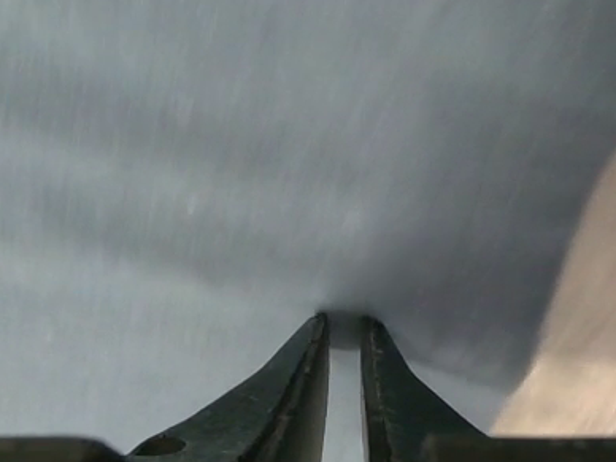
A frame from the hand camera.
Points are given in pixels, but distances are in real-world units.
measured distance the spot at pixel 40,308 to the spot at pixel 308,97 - 93 millimeters
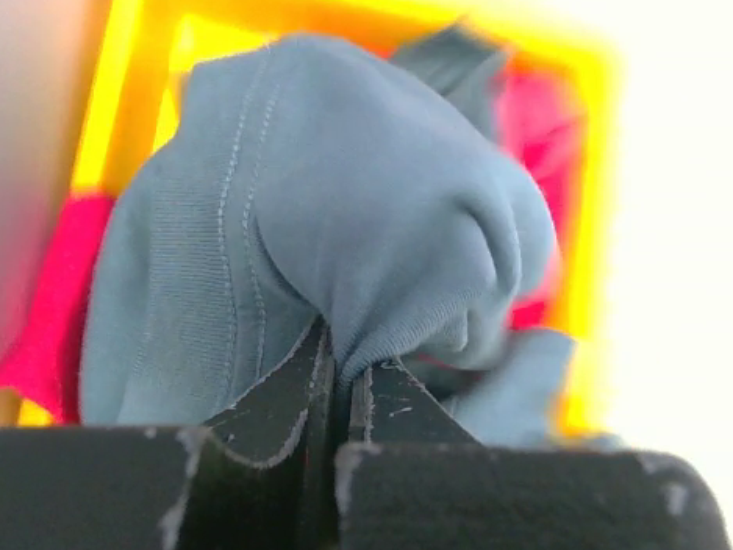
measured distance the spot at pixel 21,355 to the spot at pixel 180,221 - 119 millimeters
